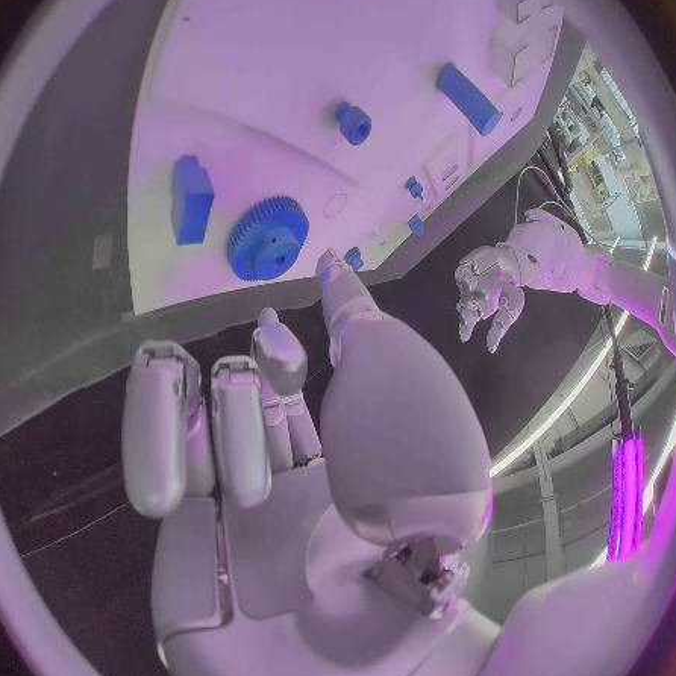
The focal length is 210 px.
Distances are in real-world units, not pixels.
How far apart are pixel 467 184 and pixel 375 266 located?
22.8 centimetres

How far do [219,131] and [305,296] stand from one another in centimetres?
25.6

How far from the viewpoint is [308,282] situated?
0.907 ft

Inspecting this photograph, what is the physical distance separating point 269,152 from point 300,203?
0.051m

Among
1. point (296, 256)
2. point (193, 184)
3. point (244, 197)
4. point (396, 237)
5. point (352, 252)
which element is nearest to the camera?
point (193, 184)

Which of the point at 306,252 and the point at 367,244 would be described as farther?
the point at 367,244

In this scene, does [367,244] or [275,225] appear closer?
[275,225]

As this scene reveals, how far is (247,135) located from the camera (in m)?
0.071

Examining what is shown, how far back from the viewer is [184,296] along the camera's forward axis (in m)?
0.131

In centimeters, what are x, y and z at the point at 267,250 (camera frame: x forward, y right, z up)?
(12.1, -4.4, 4.5)

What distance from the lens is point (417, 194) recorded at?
195mm

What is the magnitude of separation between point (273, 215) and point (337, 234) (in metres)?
0.105

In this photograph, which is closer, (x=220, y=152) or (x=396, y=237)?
(x=220, y=152)

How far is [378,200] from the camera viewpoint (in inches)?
7.72

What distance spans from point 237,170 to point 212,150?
1.8 cm

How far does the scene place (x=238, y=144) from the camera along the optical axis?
7.2 cm

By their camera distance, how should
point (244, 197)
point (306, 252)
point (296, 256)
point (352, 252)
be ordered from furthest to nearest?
point (352, 252) → point (306, 252) → point (296, 256) → point (244, 197)

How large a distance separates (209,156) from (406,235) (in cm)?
36.3

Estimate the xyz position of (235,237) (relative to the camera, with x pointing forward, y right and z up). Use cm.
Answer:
(11.2, -6.3, 5.1)

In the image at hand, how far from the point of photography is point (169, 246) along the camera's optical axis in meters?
0.088

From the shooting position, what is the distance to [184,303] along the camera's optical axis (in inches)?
5.53

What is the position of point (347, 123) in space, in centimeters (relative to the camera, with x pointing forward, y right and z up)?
(7.2, 0.5, 7.6)

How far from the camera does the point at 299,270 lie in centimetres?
22.5
